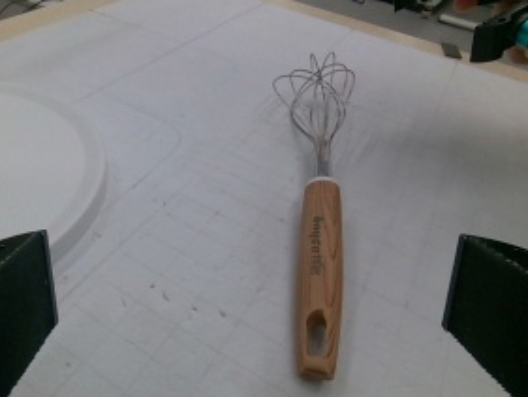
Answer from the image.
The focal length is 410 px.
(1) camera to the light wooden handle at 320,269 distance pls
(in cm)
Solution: Approximately 20.6 centimetres.
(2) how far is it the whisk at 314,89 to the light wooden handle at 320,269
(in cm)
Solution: Around 24.3 centimetres.
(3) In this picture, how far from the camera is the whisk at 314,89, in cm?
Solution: About 39.0 centimetres from the camera.
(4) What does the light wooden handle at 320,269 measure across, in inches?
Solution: About 0.8 inches, judging by the image.
